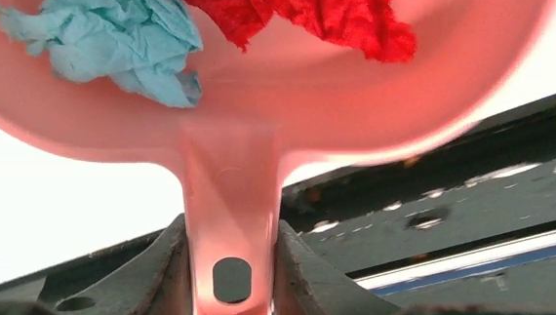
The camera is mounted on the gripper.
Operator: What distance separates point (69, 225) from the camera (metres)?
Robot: 0.186 m
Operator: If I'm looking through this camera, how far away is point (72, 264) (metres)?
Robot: 0.208 m
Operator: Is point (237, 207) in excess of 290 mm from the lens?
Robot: No
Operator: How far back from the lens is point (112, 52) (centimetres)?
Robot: 10.7 cm
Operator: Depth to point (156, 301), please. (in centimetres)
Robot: 7.5 cm
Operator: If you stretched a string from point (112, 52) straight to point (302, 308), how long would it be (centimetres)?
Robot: 7.9 cm
